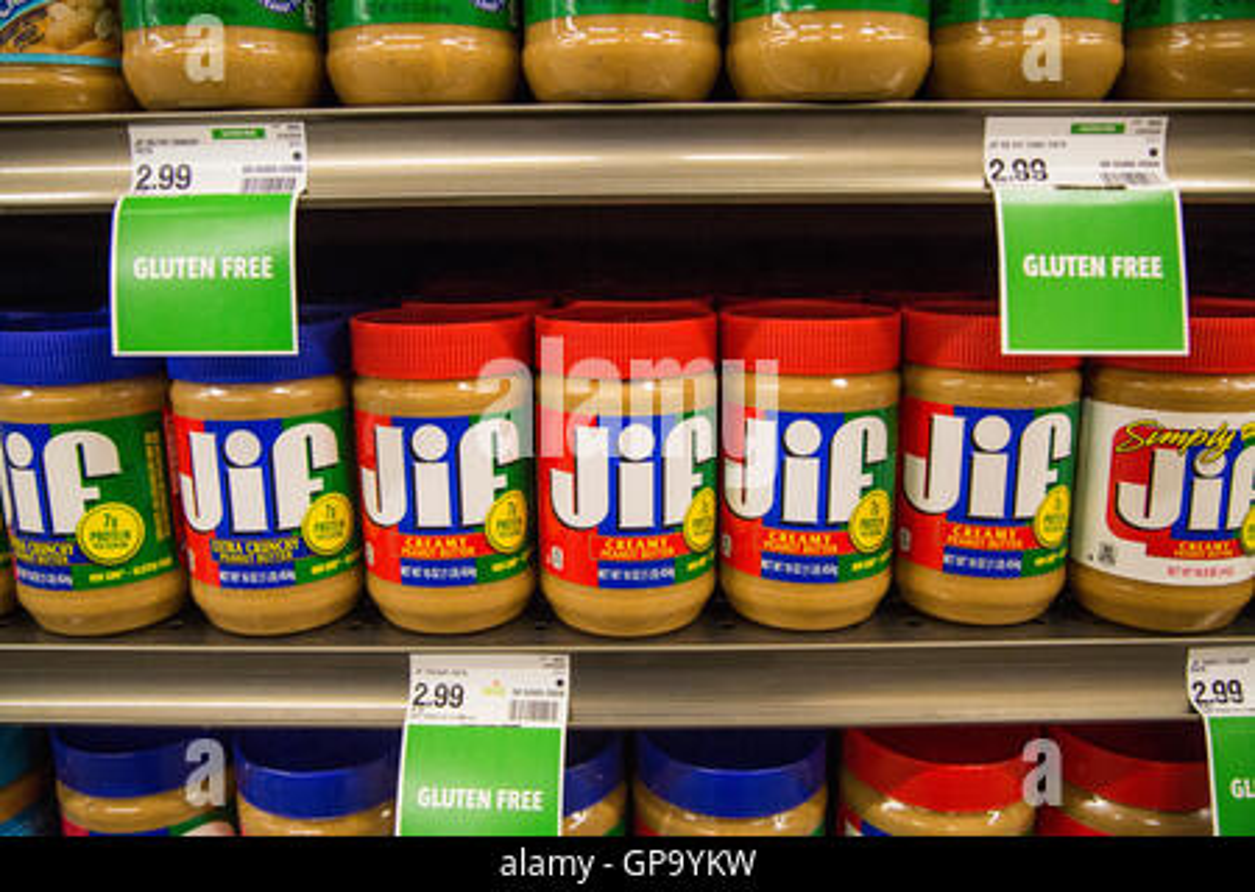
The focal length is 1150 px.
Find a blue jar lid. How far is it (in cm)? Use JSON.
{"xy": [732, 770], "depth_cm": 50.0}
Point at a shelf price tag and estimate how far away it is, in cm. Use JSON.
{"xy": [1086, 235], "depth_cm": 43.2}
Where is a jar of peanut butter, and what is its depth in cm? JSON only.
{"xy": [626, 466], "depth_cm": 45.9}
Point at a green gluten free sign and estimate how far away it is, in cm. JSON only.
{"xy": [204, 274], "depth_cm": 43.7}
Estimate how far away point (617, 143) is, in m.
0.438
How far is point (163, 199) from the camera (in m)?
0.439
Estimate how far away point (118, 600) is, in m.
0.486
